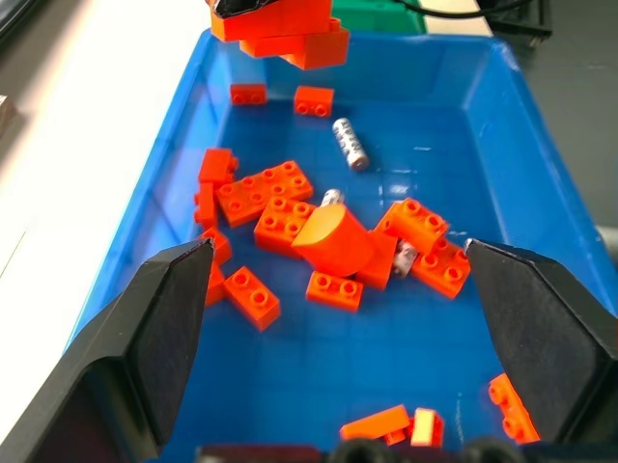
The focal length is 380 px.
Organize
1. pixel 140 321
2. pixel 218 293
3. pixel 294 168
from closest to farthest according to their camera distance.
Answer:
1. pixel 140 321
2. pixel 218 293
3. pixel 294 168

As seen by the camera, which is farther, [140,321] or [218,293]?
[218,293]

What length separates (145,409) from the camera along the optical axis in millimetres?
64

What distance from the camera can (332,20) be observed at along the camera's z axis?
206 millimetres

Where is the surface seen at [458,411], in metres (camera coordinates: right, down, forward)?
(0.071, 0.083, 0.180)

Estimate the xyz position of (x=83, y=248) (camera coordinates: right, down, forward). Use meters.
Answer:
(-0.139, 0.007, 0.233)

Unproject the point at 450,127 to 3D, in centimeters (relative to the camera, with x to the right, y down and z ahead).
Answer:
(11.0, -8.6, 29.6)

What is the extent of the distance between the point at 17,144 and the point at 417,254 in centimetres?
30.3

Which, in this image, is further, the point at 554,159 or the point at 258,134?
the point at 258,134

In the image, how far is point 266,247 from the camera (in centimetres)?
22.4

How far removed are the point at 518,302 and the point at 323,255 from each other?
4.86 inches

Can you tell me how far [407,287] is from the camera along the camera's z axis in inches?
8.51

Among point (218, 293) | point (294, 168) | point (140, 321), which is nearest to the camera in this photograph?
point (140, 321)

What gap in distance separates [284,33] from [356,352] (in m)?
0.17

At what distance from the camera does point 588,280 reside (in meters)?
0.17

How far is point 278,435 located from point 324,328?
0.183 feet

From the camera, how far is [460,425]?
176 millimetres

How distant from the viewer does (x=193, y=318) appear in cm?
8.5

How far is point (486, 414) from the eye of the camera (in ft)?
0.59

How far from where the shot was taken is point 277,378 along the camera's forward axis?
18.7 cm

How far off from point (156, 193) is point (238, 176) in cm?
7.8

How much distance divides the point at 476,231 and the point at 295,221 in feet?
0.38
